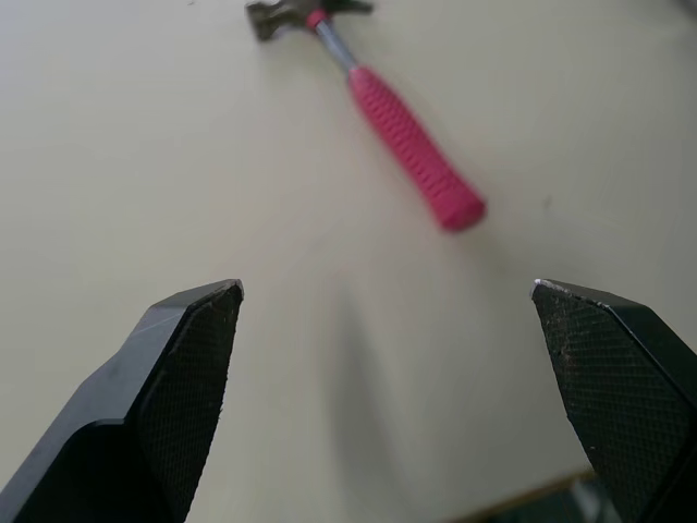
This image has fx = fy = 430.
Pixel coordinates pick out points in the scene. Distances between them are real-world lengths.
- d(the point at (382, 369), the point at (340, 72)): 0.14 m
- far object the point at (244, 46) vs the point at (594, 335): The point at (244, 46)
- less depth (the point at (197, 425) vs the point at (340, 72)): The point at (197, 425)
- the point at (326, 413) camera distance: 0.14 m
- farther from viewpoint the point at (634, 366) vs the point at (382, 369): The point at (382, 369)
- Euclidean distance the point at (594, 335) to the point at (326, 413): 0.09 m
